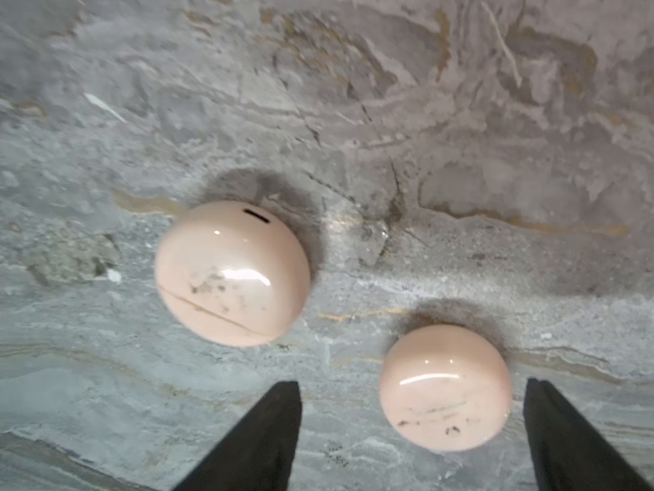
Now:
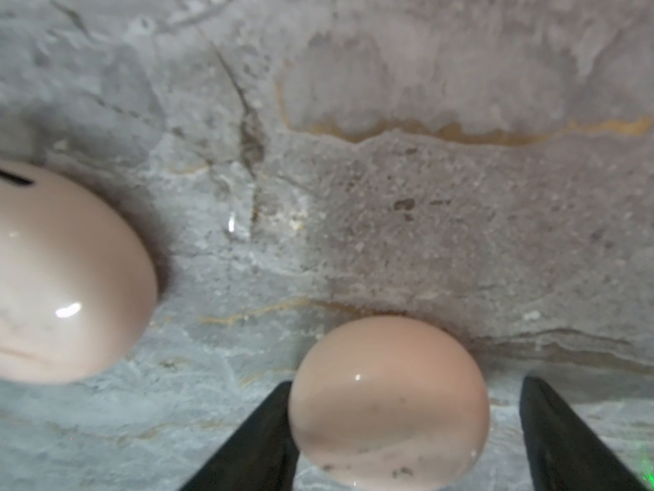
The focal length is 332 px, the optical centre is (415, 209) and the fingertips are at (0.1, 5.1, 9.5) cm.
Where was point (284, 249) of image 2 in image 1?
[395, 274]
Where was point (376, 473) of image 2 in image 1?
[435, 429]
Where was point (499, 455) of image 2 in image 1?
[508, 441]
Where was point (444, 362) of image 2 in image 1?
[487, 360]
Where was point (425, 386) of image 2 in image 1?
[476, 373]
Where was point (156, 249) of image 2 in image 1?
[311, 265]
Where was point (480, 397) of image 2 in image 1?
[507, 388]
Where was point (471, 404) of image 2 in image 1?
[502, 390]
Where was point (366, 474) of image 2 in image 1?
[428, 430]
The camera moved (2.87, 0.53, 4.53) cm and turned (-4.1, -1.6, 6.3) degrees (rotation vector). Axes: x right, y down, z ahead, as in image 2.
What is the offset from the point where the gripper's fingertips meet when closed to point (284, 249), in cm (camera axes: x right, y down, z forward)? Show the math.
Same point in image 1: (395, 274)
Lens distortion: small
Without the rotation = (395, 274) rotated by (4.1, 1.6, -6.3) degrees = (410, 251)
Parallax in x = 410 - 284 = 126 px
Pixels from centre = 410 - 415 = -5 px
Depth = (focal length * move right - pixels from centre * move ahead) / parallax = (332 * 2.87 - (-5) * 4.53) / 126 = (952.84 - (-22.65)) / 126 = 975.49 / 126 = 7.7 cm
Right of the camera = (x - centre x) * depth / focal length = (284 - 415) * 7.7 / 332 = -3.0 cm
Down from the camera = (y - centre y) * depth / focal length = (249 - 209) * 7.7 / 332 = 0.9 cm
Offset = (right, down, depth) - fingertips = (-3.0, 0.9, 7.7) - (0.1, 5.1, 9.5) = (-3.1, -4.2, -1.8) cm
Between the fingers? no
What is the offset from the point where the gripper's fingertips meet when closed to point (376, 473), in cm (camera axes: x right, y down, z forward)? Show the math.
Same point in image 1: (435, 429)
Lens distortion: small
Without the rotation = (435, 429) rotated by (4.1, 1.6, -6.3) degrees = (465, 393)
Parallax in x = 465 - 376 = 89 px
Pixels from centre = 465 - 415 = 50 px
Depth = (focal length * move right - pixels from centre * move ahead) / parallax = (332 * 2.87 - 50 * 4.53) / 89 = (952.84 - 226.5) / 89 = 726.34 / 89 = 8.2 cm
Right of the camera: about -0.9 cm
Down from the camera: about 6.1 cm
Offset = (right, down, depth) - fingertips = (-0.9, 6.1, 8.2) - (0.1, 5.1, 9.5) = (-1.0, 1.0, -1.3) cm
Between the fingers? yes
